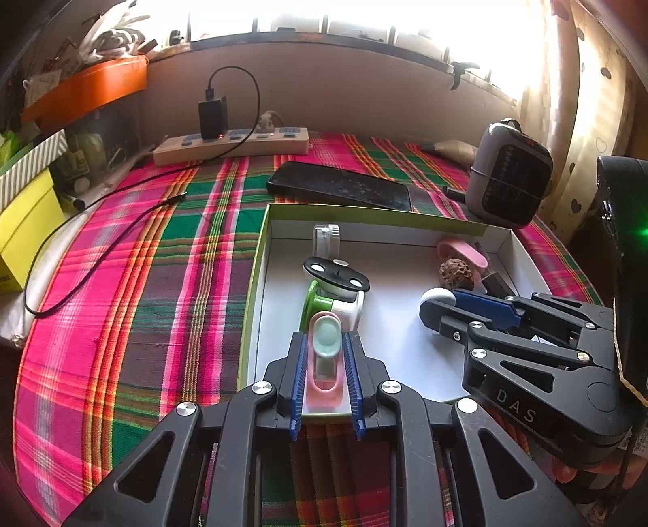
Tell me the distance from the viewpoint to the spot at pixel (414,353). 15.1 cm
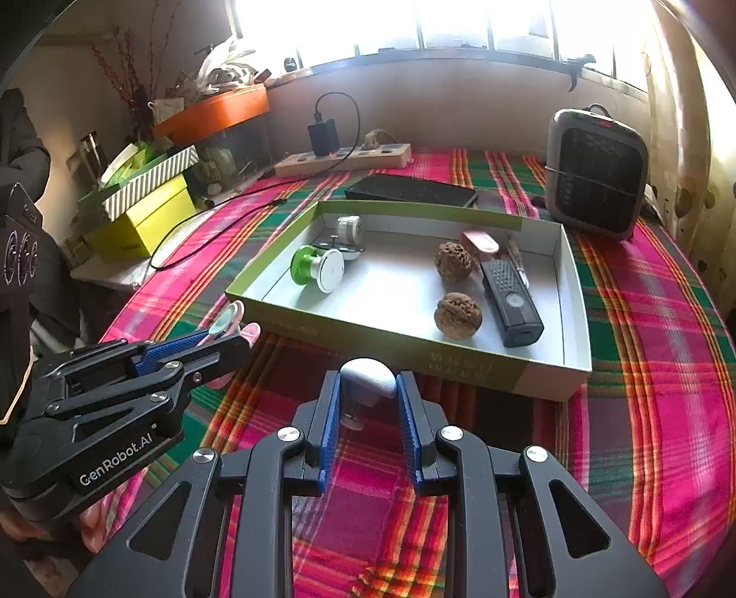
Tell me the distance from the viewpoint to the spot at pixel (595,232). 22.7 cm
